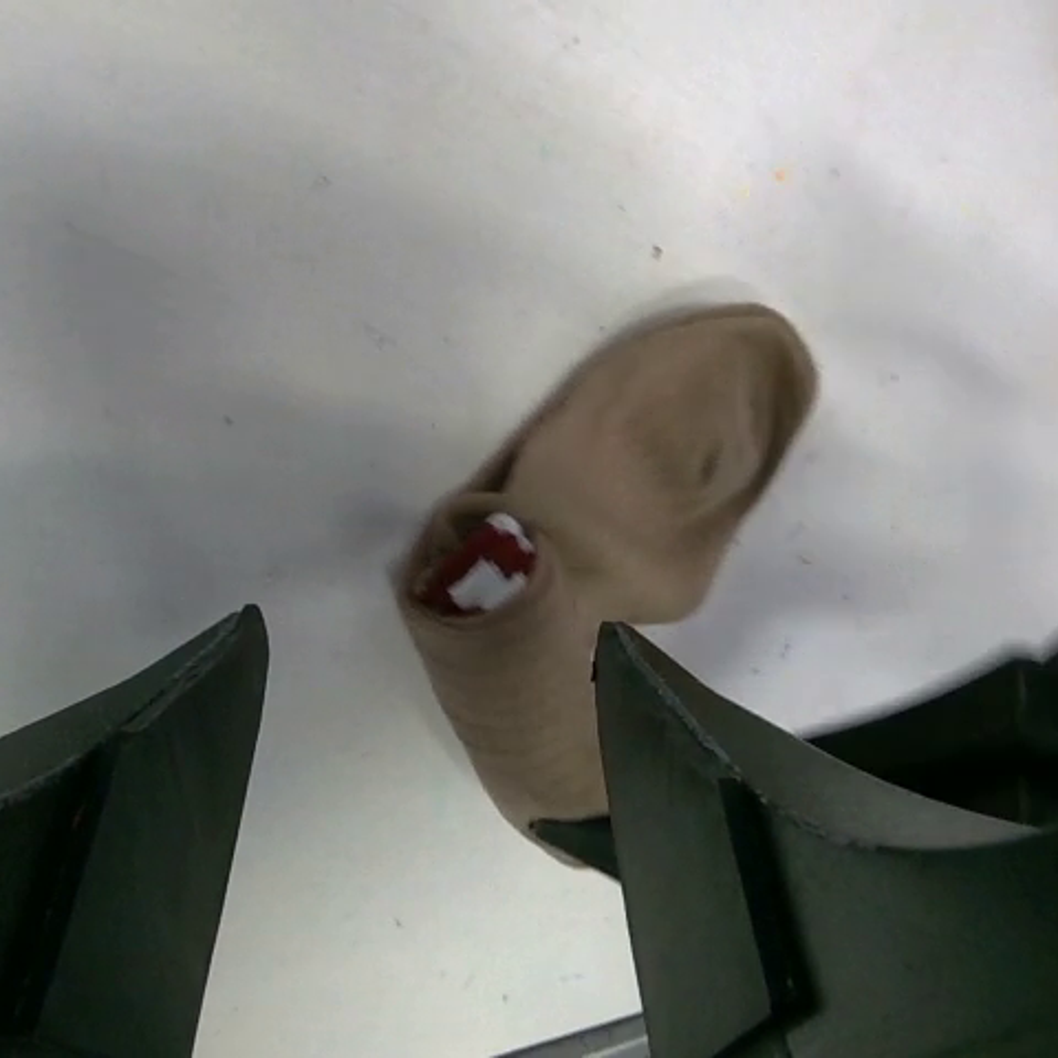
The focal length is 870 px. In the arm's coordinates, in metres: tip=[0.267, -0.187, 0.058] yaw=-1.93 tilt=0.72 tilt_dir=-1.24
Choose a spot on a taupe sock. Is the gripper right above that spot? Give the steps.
Taupe sock: pixel (631, 479)
Going straight down, the gripper lands at: (306, 528)
Offset right in the picture ~ 0.088 m
Offset up in the picture ~ -0.005 m, ignoring height (the point only appears above the landing spot because of the viewpoint)
Picture right, in the arm's axes = (cos(yaw), sin(yaw)) = (cos(-1.93), sin(-1.93)) = (-0.352, -0.936)
Picture up, in the arm's axes = (-sin(yaw), cos(yaw)) = (0.936, -0.352)
Move = offset right * picture right + offset up * picture up = 0.088 * (-0.352, -0.936) + (-0.005) * (0.936, -0.352) = (-0.036, -0.081) m
New position = tip + move = (0.267, -0.187) + (-0.036, -0.081) = (0.231, -0.268) m
Length of the move = sqrt((-0.036)**2 + (-0.081)**2) = 0.089 m
Lined up (within 0.02 m)? 0.089 >= 0.02, so no
